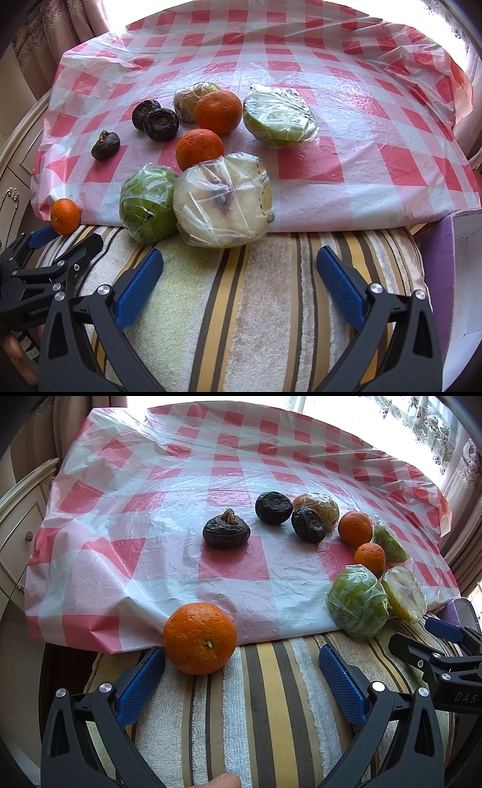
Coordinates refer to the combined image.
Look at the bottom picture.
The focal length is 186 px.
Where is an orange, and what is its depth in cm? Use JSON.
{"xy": [199, 638], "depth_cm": 8.8}
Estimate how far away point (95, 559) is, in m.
0.106
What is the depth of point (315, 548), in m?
0.179
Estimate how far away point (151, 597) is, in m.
0.126
